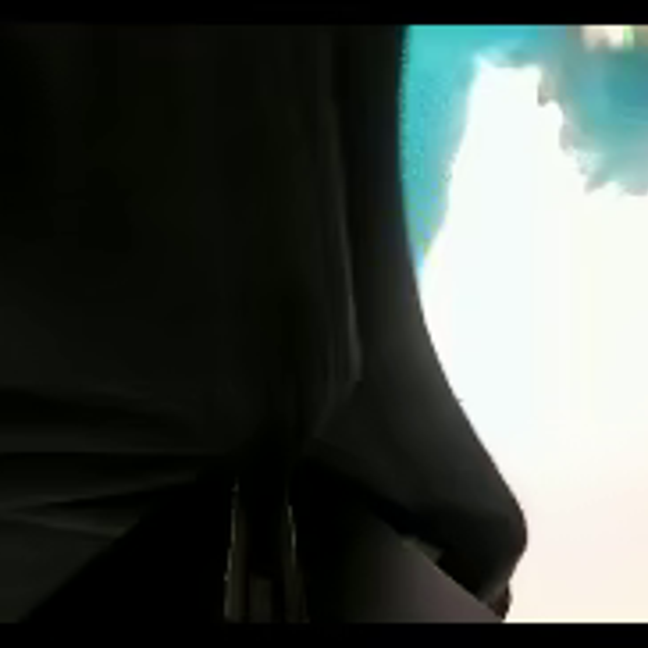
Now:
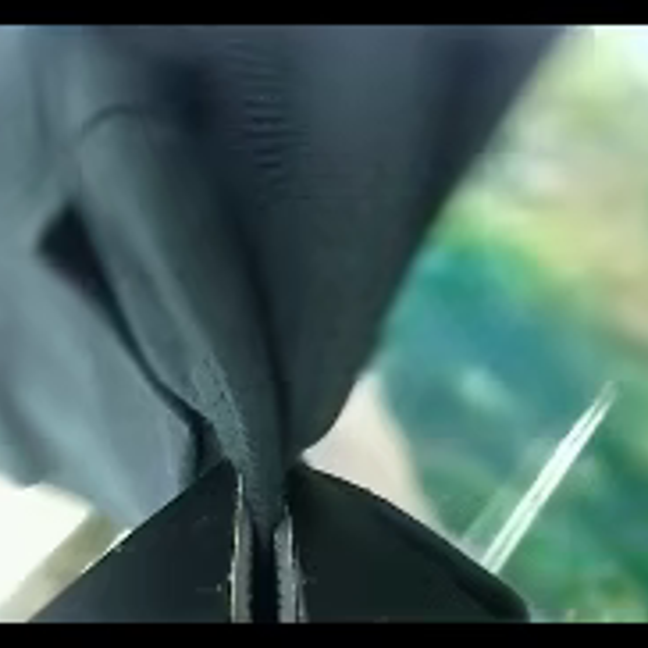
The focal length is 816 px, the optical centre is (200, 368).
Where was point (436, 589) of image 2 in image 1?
on the gripper
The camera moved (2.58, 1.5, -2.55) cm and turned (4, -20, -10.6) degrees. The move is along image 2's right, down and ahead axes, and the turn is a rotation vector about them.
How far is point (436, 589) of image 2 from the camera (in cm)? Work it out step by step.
Match in image 1: it moves with the camera, so can't triangulate
Depth ≈ 11.1 cm
